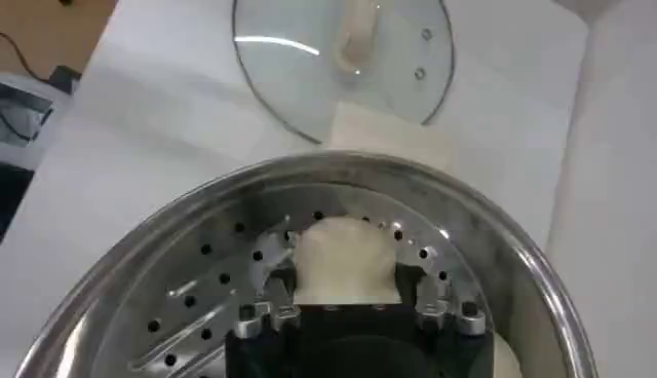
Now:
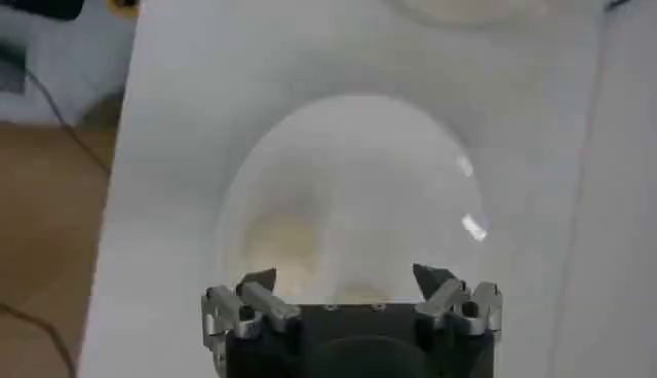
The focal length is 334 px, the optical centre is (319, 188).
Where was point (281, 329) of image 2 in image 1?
on the gripper
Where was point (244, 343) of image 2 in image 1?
on the gripper
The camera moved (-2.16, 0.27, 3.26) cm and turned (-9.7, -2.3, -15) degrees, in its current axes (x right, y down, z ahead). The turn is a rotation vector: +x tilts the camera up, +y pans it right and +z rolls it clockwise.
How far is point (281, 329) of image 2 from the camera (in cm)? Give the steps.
Same point in image 1: it moves with the camera, so can't triangulate
Depth ~ 12.0 cm
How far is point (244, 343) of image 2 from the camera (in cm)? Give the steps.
Same point in image 1: it moves with the camera, so can't triangulate
Depth ~ 11.5 cm
